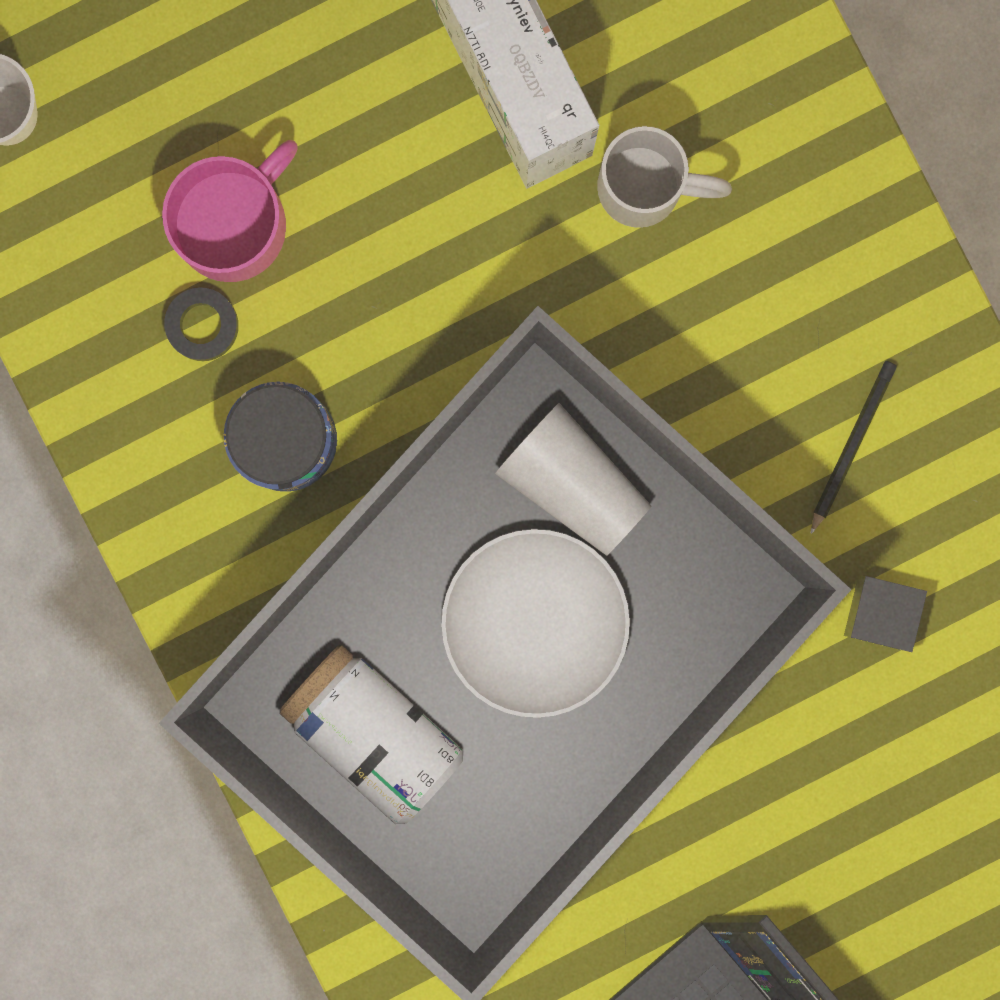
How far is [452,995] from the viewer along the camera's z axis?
2.341m

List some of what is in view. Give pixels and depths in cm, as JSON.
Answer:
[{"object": "block", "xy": [885, 613], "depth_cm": 229.9}, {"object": "mug", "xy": [228, 215], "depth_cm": 234.9}]

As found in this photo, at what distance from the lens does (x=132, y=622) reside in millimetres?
3021

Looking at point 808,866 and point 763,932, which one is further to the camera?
point 808,866

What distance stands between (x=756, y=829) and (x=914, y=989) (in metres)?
0.175

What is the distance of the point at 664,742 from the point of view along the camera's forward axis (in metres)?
2.342

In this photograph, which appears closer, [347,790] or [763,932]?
[763,932]

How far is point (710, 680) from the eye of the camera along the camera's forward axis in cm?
234.3

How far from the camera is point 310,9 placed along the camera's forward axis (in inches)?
92.75

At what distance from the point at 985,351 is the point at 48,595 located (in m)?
1.091

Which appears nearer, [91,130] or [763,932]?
[763,932]

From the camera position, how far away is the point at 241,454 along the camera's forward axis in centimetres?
223.9

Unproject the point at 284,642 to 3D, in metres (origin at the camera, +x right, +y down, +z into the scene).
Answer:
(-0.168, 0.111, 2.343)

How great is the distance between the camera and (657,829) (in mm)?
2344

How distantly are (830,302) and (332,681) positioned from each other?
19.31 inches

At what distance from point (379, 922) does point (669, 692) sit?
0.343m

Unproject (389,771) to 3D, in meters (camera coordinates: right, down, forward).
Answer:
(-0.083, 0.205, 2.266)

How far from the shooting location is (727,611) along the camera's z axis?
7.691 feet
